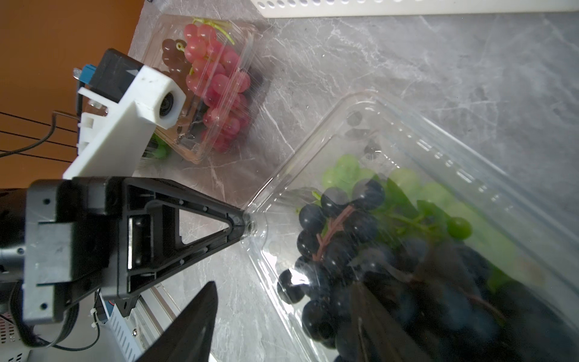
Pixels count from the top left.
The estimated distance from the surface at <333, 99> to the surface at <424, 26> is 8.7 cm.
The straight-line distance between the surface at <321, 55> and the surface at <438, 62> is 10.4 cm.
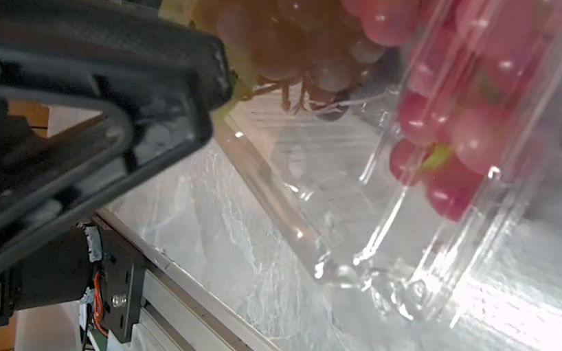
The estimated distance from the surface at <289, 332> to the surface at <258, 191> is 7.6 cm.
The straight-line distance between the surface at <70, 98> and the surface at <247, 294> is 21.3 cm.
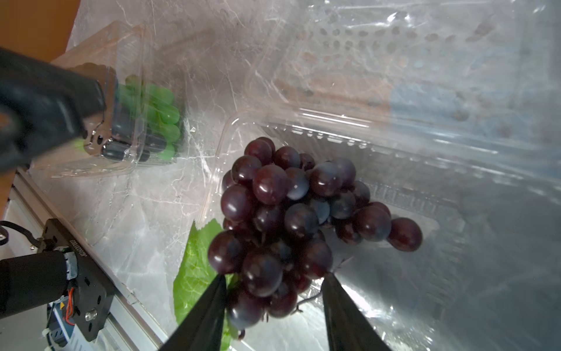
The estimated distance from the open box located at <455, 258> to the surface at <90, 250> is 41.4 cm.
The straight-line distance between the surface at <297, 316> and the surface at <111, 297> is 24.6 cm.
